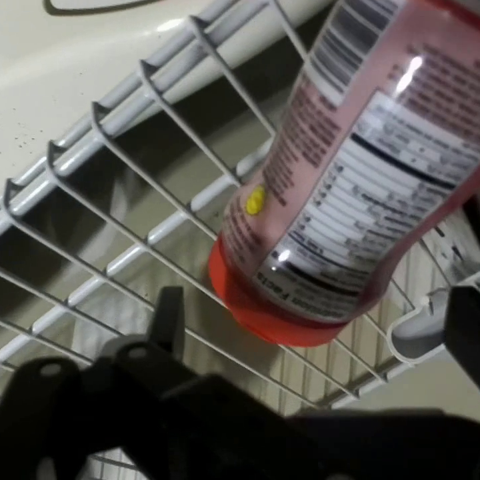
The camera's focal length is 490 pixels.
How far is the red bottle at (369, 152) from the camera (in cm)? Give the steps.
True size ≈ 6.3 cm
Edges: (295, 83), (442, 219)
Size in pixels = sqrt((442 - 295)^2 + (219 - 83)^2) = 200 px
Distance = focal length * true size / size in pixels = 490 * 6.3 / 200 = 15.4 cm
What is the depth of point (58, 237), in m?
0.836
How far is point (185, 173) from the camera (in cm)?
75.7
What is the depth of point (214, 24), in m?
0.170
